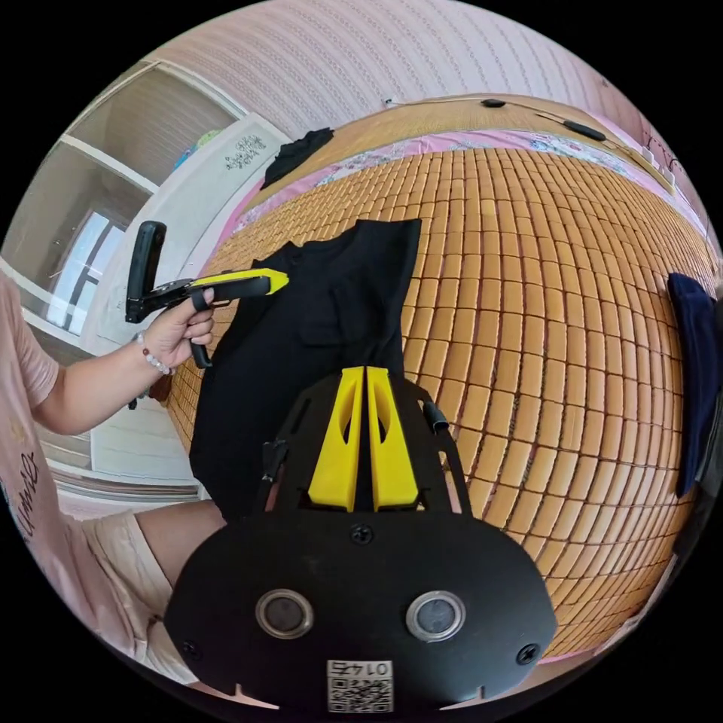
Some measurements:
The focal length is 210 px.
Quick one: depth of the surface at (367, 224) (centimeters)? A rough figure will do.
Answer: ~29 cm
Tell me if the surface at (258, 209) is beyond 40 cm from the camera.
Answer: yes
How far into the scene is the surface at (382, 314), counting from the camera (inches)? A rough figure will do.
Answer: ~9 in
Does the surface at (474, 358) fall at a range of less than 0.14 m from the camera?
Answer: no
